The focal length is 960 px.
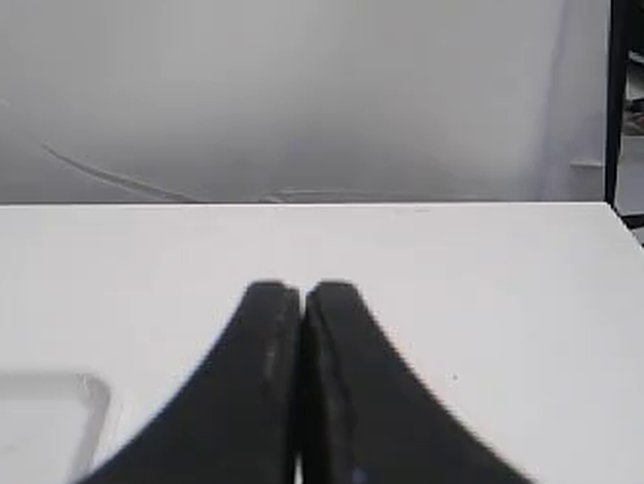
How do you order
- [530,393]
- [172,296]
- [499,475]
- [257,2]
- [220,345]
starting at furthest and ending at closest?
[257,2], [172,296], [530,393], [220,345], [499,475]

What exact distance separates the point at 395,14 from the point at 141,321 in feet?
1.126

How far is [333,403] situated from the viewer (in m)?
0.089

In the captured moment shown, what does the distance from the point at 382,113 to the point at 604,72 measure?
186mm

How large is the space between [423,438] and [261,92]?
0.726 m

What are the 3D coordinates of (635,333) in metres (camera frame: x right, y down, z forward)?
(0.182, 0.052, 0.578)

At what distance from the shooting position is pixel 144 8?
2.494ft

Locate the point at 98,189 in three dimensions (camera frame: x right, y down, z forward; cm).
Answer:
(-19.5, -4.5, 82.8)

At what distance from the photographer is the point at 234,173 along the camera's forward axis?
82.3 centimetres

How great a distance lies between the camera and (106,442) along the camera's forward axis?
1.549ft

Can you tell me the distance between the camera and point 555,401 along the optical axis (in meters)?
0.514

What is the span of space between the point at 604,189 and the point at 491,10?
0.623ft

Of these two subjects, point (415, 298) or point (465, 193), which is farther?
point (465, 193)

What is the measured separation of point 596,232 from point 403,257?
15.0 cm

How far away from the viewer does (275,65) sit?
0.782 m

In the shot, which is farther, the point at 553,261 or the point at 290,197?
the point at 290,197

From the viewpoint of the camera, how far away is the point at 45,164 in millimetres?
818

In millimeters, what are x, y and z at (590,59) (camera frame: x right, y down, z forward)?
(221, -151, 788)

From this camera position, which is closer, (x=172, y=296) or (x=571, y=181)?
(x=172, y=296)

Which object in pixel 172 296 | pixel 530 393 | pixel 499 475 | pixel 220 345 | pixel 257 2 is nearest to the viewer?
pixel 499 475

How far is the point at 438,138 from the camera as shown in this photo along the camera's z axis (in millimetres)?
811

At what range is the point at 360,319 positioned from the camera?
10.8 centimetres

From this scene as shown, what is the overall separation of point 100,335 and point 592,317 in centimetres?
29.2
